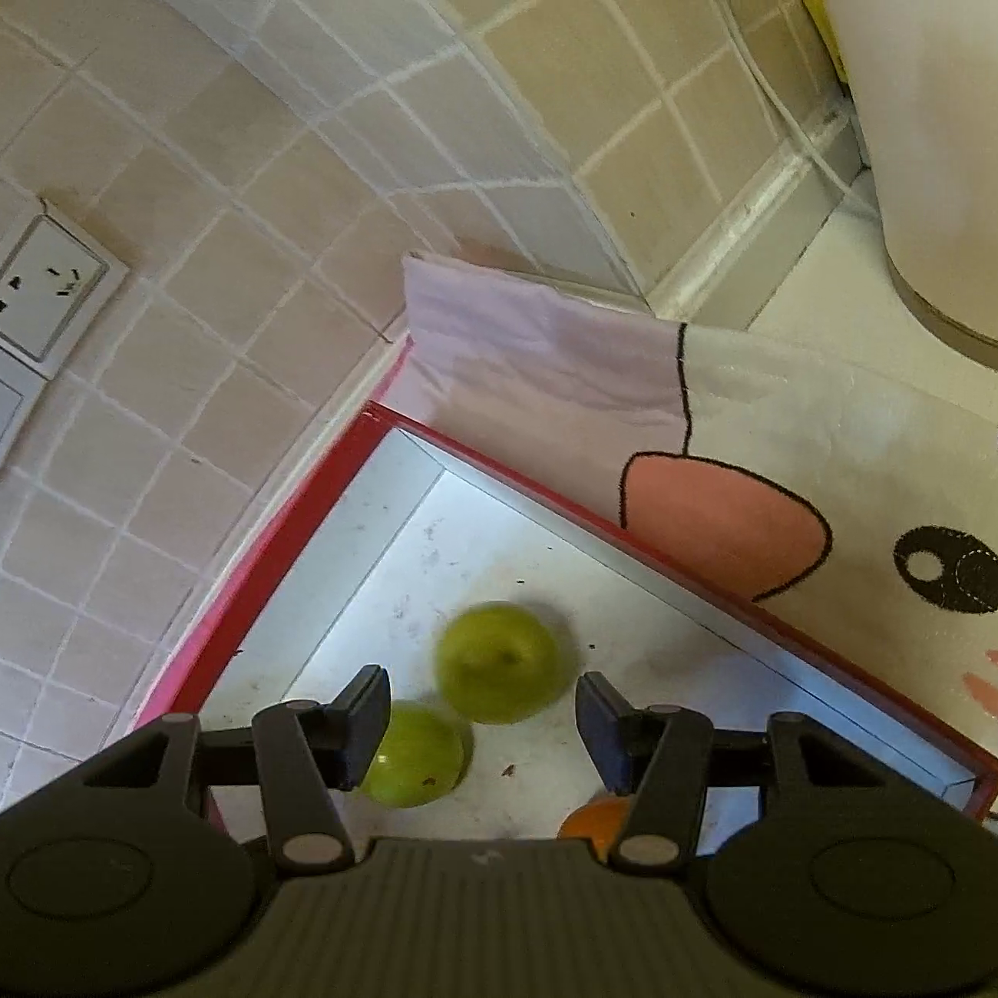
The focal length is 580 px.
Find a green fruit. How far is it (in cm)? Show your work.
Position in the image: (500, 670)
Endpoints: (438, 686), (555, 641)
Size in pixels = √((555 − 438)² + (686 − 641)²) = 125 px
Actual size ≈ 4.9 cm
Distance from the camera = focal length × actual size ÷ size in pixels = 580 × 4.9 ÷ 125 = 22.7 cm
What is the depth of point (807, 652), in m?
0.127
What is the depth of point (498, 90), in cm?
17.4
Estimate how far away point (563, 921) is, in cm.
4.6
